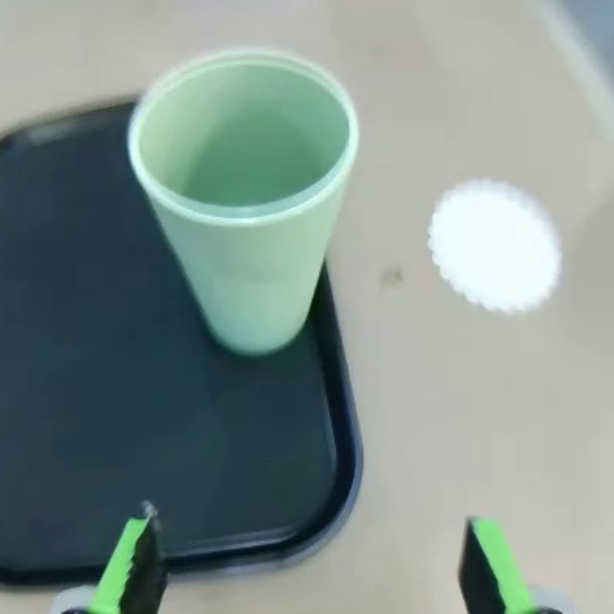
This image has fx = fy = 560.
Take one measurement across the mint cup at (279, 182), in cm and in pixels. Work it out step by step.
Physical size: about 7.9 cm
Edges: (167, 237), (356, 146)
Apparent size = sqrt((356 - 167)^2 + (237 - 146)^2) = 210 px
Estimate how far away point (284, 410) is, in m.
0.325
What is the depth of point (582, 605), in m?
0.298
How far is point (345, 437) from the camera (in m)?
0.317
